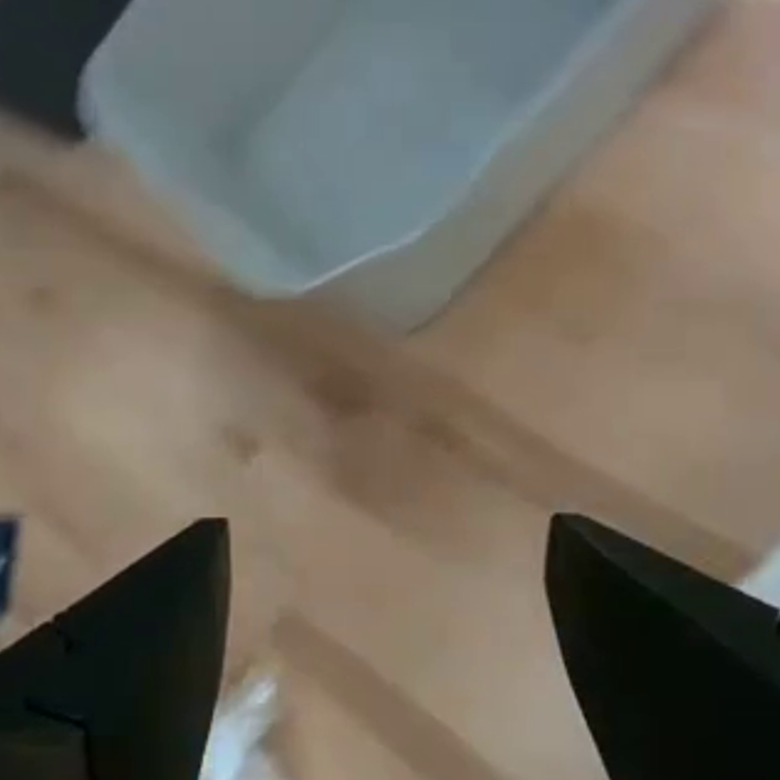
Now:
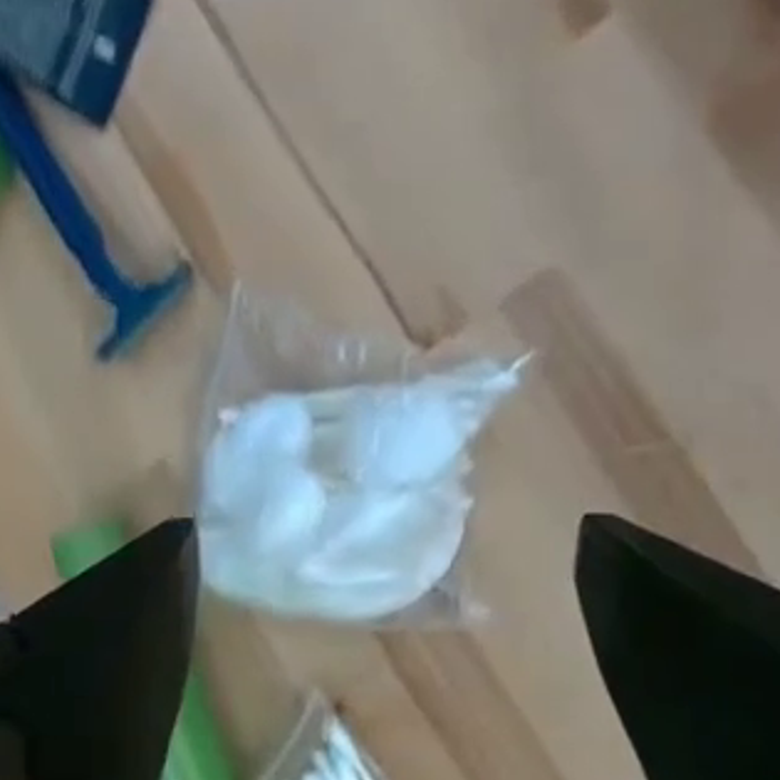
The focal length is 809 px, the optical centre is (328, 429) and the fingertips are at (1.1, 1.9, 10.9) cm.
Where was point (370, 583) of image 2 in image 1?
out of view
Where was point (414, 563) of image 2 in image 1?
out of view
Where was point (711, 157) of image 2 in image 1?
[346, 507]
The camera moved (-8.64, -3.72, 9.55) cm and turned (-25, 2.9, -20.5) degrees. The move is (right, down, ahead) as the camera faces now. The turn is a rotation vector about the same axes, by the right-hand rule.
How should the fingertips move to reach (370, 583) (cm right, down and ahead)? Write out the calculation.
Match in image 1: out of view, so can't triangulate
Depth ≈ 20.6 cm
Right of the camera = (x - centre x) * depth / focal length = (370 - 328) * 20.6 / 809 = 1.1 cm
Down from the camera = (y - centre y) * depth / focal length = (583 - 429) * 20.6 / 809 = 3.9 cm
Offset = (right, down, depth) - fingertips = (1.1, 3.9, 20.6) - (1.1, 1.9, 10.9) = (0.0, 2.0, 9.7) cm
Between the fingers? no
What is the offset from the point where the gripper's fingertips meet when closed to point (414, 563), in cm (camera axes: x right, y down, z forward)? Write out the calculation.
Match in image 1: out of view, so can't triangulate
Depth ≈ 20.6 cm
Right of the camera = (x - centre x) * depth / focal length = (414 - 328) * 20.6 / 809 = 2.2 cm
Down from the camera = (y - centre y) * depth / focal length = (563 - 429) * 20.6 / 809 = 3.4 cm
Offset = (right, down, depth) - fingertips = (2.2, 3.4, 20.6) - (1.1, 1.9, 10.9) = (1.1, 1.5, 9.7) cm
Between the fingers? no
